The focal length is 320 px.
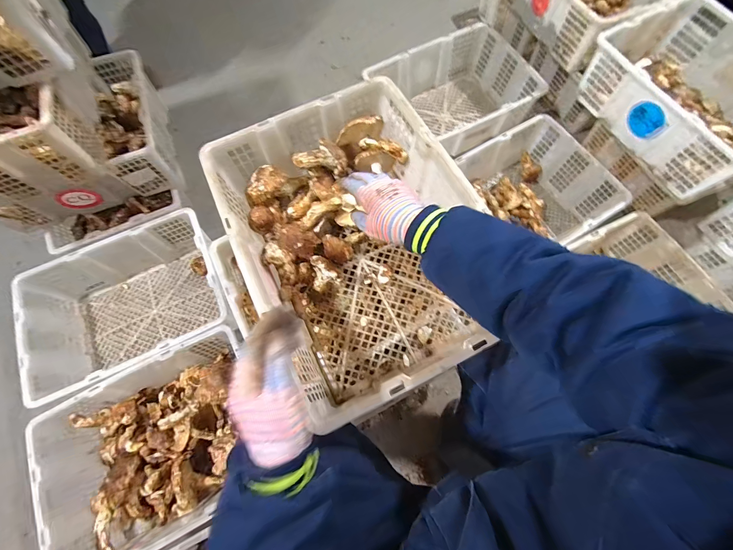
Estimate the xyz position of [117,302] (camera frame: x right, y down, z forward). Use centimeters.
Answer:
(-72.2, 7.9, 93.0)

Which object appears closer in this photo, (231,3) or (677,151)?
(677,151)

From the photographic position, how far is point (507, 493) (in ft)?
0.827

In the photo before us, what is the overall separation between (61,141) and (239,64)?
2.736 ft

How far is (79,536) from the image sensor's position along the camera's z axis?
27.12 inches

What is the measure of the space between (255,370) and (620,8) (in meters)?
1.400

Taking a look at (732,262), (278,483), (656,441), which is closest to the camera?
(656,441)

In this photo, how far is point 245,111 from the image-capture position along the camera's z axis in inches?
48.97

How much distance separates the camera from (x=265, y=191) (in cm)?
55.1

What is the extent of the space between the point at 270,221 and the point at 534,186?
2.920 ft

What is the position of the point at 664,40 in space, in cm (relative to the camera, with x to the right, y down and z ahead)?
(85.0, -67.0, 91.5)

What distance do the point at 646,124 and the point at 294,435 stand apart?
41.64 inches

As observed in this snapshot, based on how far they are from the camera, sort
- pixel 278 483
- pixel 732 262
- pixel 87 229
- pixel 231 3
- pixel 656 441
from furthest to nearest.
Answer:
pixel 231 3, pixel 87 229, pixel 732 262, pixel 278 483, pixel 656 441

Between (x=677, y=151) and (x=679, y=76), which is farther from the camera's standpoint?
(x=679, y=76)

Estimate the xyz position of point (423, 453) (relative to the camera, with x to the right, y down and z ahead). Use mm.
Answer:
(142, 444, 798)

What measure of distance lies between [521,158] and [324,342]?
884 mm

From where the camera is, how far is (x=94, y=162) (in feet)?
2.190

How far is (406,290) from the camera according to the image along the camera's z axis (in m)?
0.594

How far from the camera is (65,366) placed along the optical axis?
820 millimetres

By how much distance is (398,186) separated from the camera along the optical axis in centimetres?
44.0

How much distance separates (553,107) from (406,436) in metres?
1.167

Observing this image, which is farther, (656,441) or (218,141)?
(218,141)

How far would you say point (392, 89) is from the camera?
553 mm
